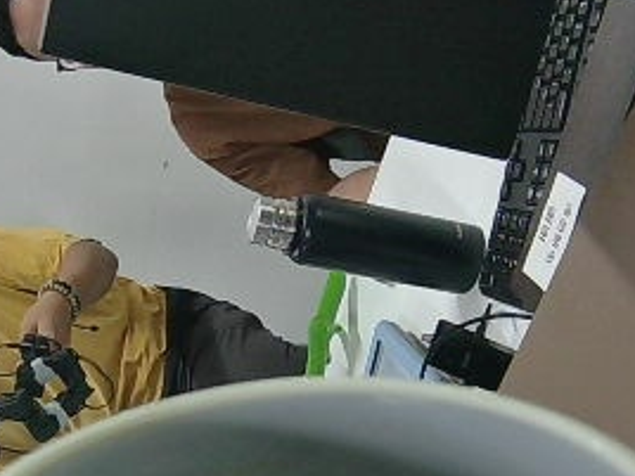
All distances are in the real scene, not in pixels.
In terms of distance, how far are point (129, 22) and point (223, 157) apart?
3.791 feet

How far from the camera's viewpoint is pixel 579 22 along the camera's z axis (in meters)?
0.932

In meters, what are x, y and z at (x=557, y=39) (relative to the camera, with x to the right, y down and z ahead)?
(0.205, -0.170, 0.971)

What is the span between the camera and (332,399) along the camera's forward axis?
157mm

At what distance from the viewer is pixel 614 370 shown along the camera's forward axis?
633 mm

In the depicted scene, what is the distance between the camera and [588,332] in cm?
66.9

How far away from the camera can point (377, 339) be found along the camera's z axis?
121.8 cm

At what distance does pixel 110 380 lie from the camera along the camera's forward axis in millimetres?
2031

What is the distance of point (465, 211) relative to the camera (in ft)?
3.777

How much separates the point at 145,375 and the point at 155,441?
1.911 metres

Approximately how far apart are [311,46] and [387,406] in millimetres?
553

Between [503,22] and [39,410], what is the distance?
1.024 metres

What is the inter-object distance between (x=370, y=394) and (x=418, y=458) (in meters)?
0.012

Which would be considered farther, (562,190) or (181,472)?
(562,190)

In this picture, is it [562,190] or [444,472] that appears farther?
[562,190]

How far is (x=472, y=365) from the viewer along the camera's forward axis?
983 millimetres

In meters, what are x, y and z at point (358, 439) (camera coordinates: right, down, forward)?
(0.006, 0.030, 0.160)

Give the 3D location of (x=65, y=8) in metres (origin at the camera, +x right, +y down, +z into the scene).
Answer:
(-0.149, -0.135, 0.643)

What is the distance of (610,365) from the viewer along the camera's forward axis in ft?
2.098
